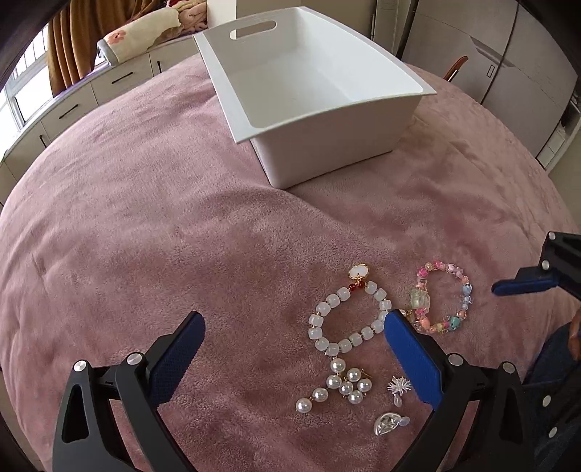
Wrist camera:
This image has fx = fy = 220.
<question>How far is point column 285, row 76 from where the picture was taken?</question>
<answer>0.268 m</answer>
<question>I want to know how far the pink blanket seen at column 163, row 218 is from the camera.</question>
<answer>0.178 m</answer>
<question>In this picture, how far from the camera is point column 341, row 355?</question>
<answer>0.150 m</answer>
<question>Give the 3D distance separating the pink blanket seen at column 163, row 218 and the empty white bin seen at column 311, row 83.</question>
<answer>0.274 m</answer>
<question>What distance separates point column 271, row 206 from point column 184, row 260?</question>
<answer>0.088 m</answer>
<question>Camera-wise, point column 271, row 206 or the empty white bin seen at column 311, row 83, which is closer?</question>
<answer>point column 271, row 206</answer>
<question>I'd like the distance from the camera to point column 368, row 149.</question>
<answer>0.200 m</answer>
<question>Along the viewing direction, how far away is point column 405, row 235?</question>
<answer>0.192 m</answer>
